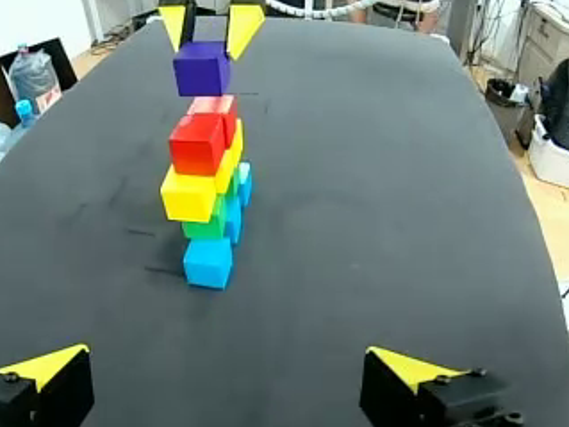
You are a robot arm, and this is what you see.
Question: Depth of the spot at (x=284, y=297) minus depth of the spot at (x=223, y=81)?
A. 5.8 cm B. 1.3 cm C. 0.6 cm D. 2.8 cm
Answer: A

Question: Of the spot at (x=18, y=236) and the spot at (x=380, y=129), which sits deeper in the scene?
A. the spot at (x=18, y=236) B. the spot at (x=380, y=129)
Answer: B

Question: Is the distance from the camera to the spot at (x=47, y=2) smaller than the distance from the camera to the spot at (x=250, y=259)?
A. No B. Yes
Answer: A

